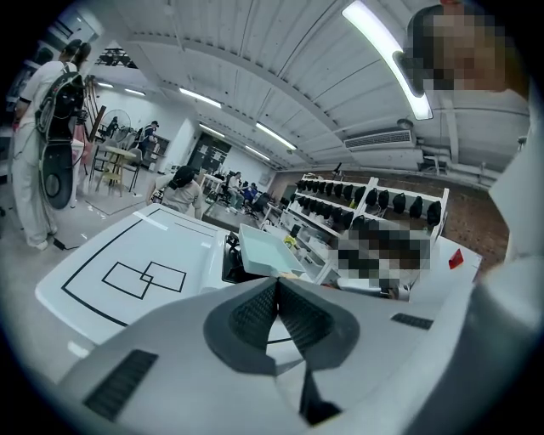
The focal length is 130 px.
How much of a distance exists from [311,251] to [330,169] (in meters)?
2.617

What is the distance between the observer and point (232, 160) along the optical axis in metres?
4.768

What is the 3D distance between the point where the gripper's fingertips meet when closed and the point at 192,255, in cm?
37.5

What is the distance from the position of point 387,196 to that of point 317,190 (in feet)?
4.999

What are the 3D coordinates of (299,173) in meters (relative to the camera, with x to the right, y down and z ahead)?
(0.891, -1.567, 4.452)

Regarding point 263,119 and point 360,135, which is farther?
point 263,119

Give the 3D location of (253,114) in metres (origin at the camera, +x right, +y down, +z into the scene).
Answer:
(-0.604, -2.946, 3.073)

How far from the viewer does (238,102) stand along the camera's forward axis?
2703mm

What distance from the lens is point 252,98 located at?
2.405 m

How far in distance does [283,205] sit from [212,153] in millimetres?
3601

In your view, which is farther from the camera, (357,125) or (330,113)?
(330,113)

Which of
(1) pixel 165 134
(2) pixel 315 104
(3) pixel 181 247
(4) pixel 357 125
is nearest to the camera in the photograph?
(3) pixel 181 247

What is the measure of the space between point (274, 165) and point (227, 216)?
14.049 feet

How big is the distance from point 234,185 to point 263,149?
6.268 feet

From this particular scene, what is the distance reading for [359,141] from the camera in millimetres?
1917

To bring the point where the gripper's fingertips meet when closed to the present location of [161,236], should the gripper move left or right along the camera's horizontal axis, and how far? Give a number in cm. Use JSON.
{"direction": "left", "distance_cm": 38.8}

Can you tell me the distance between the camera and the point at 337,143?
269.4cm

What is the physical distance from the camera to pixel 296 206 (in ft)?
10.588

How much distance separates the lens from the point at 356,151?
7.116 ft

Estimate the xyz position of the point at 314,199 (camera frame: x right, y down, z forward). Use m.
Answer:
(0.829, -0.380, 2.641)

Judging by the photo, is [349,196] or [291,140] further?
[291,140]

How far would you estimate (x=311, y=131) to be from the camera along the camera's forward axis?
279.4 centimetres

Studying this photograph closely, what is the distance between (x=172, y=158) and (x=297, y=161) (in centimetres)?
482.5

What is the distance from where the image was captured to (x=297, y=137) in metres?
3.391

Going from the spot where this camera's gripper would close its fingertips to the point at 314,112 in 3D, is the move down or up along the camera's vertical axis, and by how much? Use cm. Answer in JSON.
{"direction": "up", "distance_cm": 195.6}

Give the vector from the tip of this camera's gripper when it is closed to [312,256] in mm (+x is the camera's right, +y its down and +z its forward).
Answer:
(679, 664, 2143)

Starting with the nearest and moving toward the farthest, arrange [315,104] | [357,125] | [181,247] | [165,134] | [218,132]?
[181,247]
[357,125]
[315,104]
[165,134]
[218,132]
